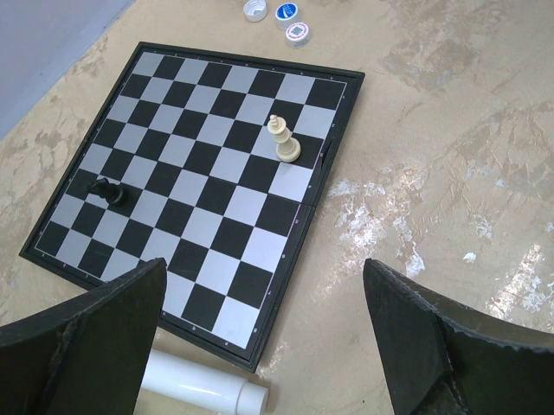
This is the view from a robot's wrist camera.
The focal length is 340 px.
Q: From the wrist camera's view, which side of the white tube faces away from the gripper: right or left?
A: Left
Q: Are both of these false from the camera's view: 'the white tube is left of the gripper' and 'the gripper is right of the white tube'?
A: No
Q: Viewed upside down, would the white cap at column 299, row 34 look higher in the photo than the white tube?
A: No
